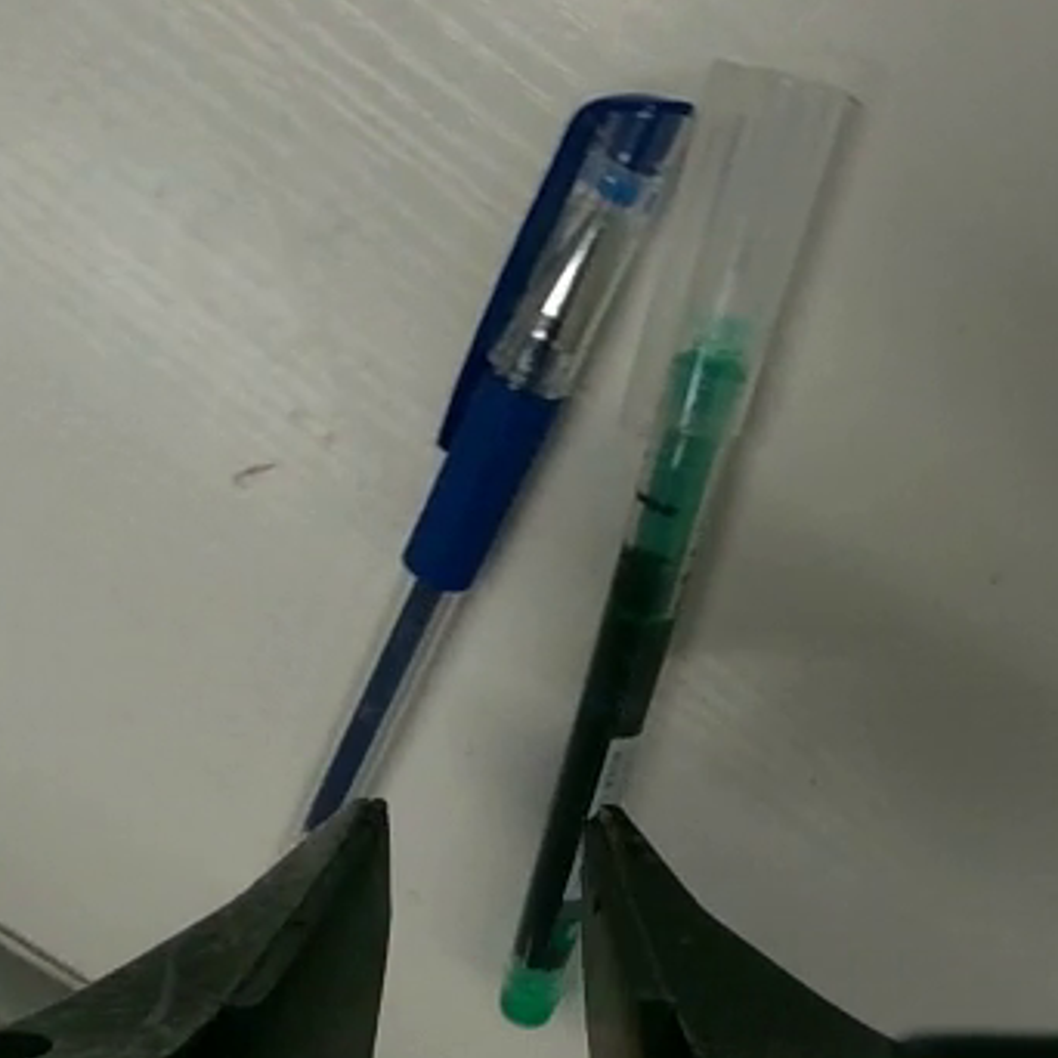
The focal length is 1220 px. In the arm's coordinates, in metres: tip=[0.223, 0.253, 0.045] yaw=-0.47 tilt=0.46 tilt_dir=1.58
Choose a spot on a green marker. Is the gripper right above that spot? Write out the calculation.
Green marker: at (765, 128)
Going straight down, the gripper lands at: (536, 715)
Offset right in the picture ≈ 0.025 m
Offset up in the picture ≈ 0.078 m
Picture right, in the arm's axes = (cos(yaw), sin(yaw)) = (cos(-0.47), sin(-0.47)) = (0.892, -0.453)
Picture up, in the arm's axes = (-sin(yaw), cos(yaw)) = (0.453, 0.892)
Move = offset right × picture right + offset up × picture up = 0.025 × (0.892, -0.453) + 0.078 × (0.453, 0.892) = (0.058, 0.058) m
New position = tip + move = (0.223, 0.253) + (0.058, 0.058) = (0.281, 0.311) m
Length of the move = √(0.058² + 0.058²) = 0.082 m
Lined up (within 0.02 m)? 0.082 ≥ 0.02, so no
